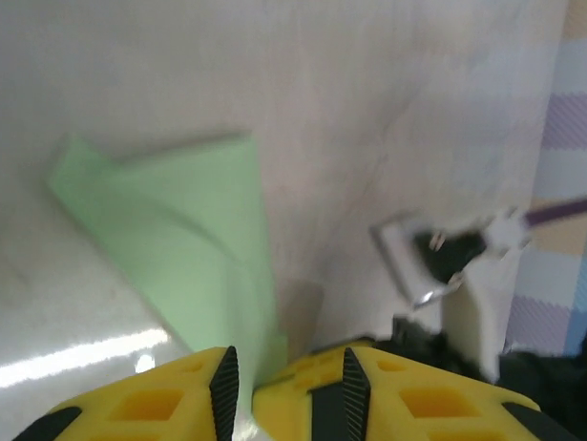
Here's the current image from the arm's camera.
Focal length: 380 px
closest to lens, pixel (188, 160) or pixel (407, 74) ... pixel (188, 160)
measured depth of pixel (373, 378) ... 2.8 inches
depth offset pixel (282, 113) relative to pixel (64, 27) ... 2.7 inches
